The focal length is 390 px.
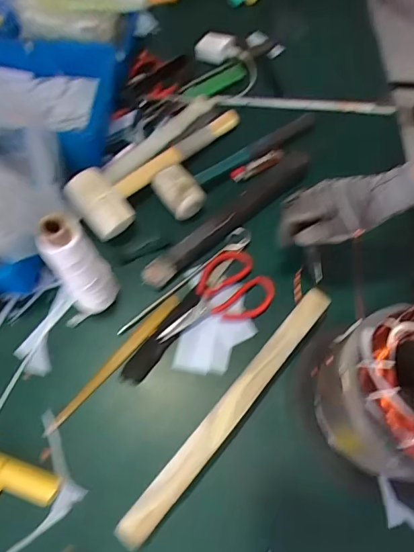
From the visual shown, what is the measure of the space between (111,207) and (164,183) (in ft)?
0.265

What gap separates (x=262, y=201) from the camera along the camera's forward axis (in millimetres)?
556

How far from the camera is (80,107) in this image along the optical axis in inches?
22.25

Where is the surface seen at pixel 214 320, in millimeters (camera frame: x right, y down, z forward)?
(9, 57, 500)

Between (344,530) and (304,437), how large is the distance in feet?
0.329

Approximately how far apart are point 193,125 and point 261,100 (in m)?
0.130

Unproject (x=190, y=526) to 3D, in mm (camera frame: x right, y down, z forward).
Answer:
(-17, 261, 405)

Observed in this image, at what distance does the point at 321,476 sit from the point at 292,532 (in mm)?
64

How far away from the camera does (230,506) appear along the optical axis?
16.32 inches

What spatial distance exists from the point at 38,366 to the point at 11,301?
0.095 metres

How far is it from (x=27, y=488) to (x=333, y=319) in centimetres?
39.6

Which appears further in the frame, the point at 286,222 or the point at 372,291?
the point at 372,291

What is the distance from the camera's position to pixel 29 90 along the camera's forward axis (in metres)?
0.589

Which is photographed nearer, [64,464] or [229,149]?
[64,464]

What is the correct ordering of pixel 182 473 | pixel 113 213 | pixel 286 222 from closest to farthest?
pixel 182 473, pixel 286 222, pixel 113 213

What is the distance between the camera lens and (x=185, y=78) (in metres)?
0.695

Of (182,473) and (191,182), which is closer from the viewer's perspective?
(182,473)

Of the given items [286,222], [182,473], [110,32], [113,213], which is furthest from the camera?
[110,32]

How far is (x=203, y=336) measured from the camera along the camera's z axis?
495 mm

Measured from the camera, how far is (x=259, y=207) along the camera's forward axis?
1.823 ft

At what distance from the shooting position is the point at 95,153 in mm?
570

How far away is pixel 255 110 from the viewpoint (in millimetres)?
670

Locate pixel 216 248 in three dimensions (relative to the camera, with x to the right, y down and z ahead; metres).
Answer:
(0.014, -0.039, 0.548)
